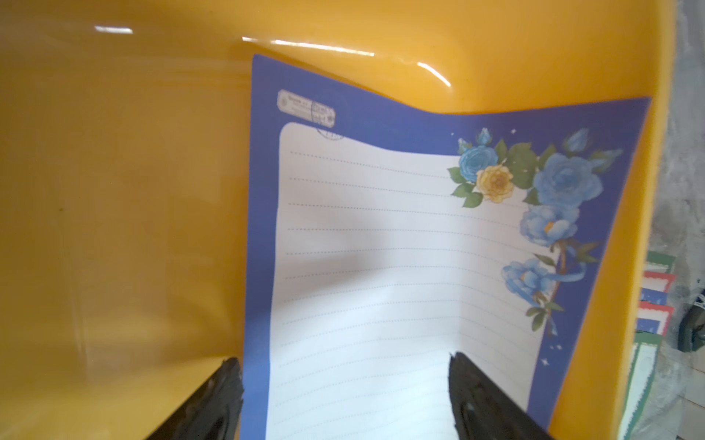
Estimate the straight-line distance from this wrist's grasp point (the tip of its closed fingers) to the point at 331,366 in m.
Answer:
0.035

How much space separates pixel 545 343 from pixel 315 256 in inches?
4.18

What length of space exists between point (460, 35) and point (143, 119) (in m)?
0.120

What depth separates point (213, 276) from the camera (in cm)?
10.2

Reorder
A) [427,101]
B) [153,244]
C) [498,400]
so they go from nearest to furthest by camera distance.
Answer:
[498,400], [153,244], [427,101]

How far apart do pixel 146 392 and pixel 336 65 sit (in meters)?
0.145

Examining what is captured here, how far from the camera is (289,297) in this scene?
4.39 inches

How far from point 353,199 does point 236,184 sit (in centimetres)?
4.9

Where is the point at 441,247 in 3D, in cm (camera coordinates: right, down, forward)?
(5.2, 1.2, 13.4)

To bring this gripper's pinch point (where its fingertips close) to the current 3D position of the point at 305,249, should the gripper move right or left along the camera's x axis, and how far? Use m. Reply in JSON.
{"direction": "left", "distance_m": 0.018}

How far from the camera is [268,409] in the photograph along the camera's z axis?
115mm

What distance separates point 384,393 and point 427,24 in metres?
0.169

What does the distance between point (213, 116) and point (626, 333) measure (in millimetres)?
172

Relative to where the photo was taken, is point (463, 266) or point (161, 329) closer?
point (161, 329)

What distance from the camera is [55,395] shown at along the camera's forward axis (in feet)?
0.288

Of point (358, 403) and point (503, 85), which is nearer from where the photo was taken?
point (503, 85)

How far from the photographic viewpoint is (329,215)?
0.359 feet

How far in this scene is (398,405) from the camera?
14.5cm

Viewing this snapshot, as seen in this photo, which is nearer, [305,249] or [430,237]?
[305,249]

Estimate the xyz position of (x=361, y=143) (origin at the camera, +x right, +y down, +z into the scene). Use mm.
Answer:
(7, -33, 107)

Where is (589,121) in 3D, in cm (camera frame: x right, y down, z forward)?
(9.3, -3.7, 9.4)

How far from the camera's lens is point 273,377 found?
11.3 centimetres

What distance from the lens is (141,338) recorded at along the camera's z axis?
0.096 meters

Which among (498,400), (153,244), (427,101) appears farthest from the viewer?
(427,101)

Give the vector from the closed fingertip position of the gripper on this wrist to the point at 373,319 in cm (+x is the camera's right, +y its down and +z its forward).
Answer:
(1.4, -0.4, 3.4)

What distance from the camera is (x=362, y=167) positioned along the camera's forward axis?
10.9cm

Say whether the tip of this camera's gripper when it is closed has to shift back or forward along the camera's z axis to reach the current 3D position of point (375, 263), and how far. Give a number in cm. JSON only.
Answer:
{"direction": "forward", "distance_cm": 2.7}
